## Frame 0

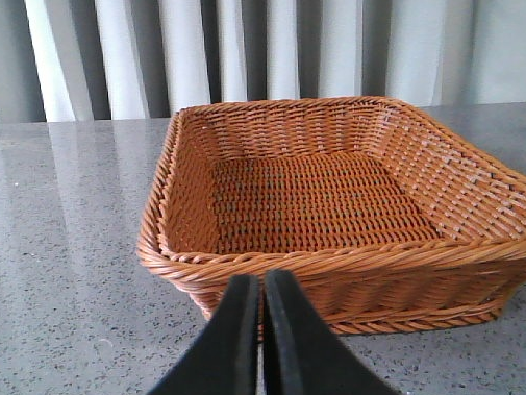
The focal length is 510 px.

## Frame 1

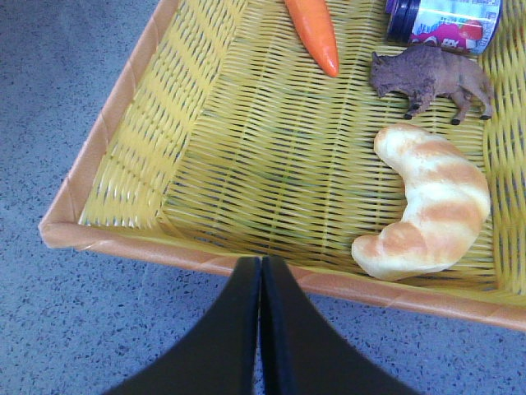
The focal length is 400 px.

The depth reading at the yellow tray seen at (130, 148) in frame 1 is 10 inches.
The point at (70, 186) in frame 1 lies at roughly 8 inches from the camera.
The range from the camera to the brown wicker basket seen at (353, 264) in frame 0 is 9 inches.
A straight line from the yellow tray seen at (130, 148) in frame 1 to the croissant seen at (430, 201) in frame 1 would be 7 inches long.
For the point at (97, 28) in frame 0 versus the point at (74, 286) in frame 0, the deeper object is the point at (97, 28) in frame 0.
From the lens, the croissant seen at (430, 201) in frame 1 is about 10 inches away.
